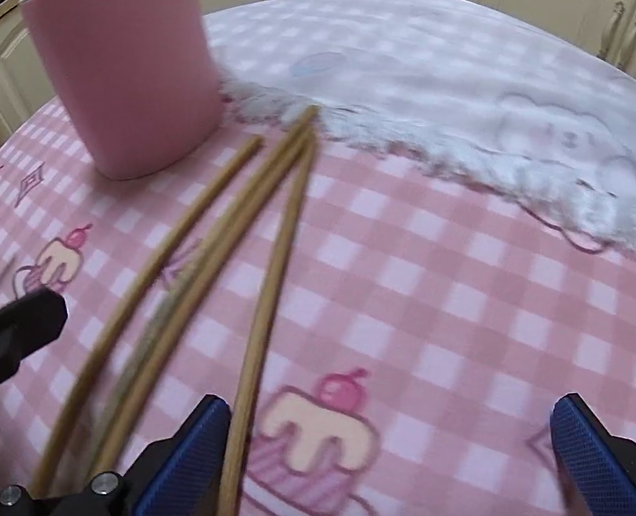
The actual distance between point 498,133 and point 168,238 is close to 5.9 in.
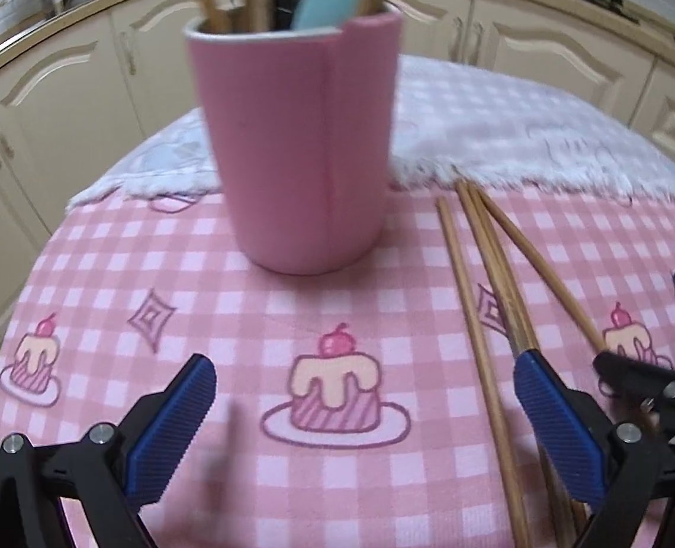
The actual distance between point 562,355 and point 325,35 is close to 6.1 in.
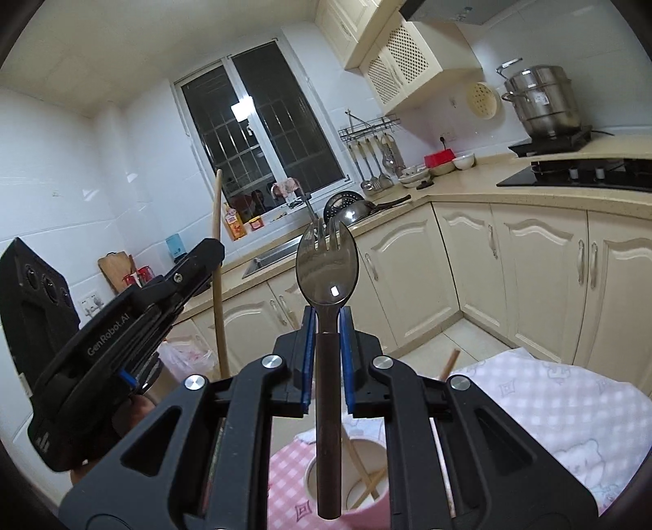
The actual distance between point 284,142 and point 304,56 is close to 27.1 in.
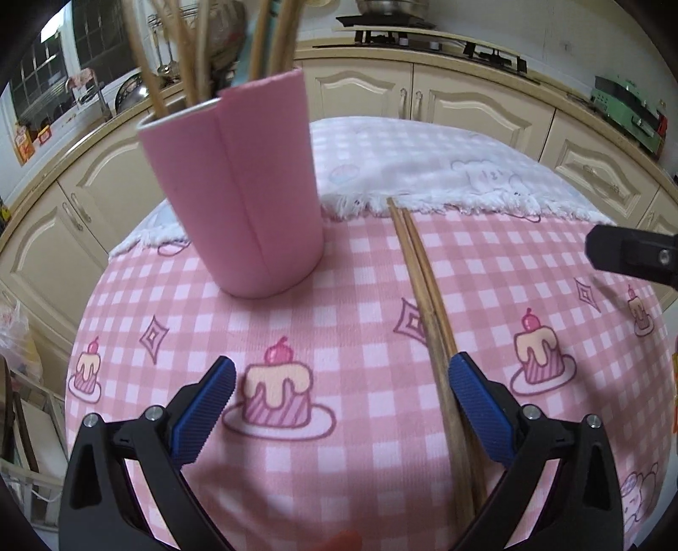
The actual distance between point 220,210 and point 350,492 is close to 5.1 in.
